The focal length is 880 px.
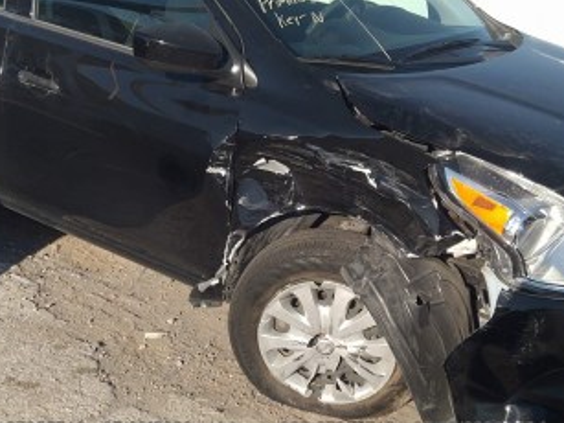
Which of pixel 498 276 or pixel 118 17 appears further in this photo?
pixel 118 17

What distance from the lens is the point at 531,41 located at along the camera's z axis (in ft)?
13.6

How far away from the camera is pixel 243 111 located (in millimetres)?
3099

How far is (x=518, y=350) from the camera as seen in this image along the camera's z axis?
261cm

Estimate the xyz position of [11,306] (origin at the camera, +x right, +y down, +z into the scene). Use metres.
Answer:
(-1.19, 0.42, 3.86)

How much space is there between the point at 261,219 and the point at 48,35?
1255 millimetres

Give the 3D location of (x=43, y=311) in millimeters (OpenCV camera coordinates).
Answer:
(-1044, 437, 3836)

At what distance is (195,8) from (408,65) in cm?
83

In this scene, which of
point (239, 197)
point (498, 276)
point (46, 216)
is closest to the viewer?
point (498, 276)

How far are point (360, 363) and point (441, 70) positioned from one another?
3.75 ft

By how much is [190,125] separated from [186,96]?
0.36 ft

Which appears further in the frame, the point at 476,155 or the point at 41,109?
the point at 41,109

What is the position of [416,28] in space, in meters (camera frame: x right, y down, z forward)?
(0.57, -0.77, 3.72)

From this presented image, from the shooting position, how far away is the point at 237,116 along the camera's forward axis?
3.11 m

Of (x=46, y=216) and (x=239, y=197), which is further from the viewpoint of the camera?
(x=46, y=216)

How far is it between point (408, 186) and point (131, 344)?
1.44m

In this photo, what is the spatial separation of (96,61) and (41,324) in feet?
3.76

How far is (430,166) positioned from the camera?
9.24ft

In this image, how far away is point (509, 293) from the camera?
2.61m

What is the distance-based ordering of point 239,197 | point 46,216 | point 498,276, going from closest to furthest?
point 498,276 < point 239,197 < point 46,216

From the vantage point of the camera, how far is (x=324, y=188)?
2955 millimetres

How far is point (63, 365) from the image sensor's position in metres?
3.45

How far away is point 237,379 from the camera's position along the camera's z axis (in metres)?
3.40
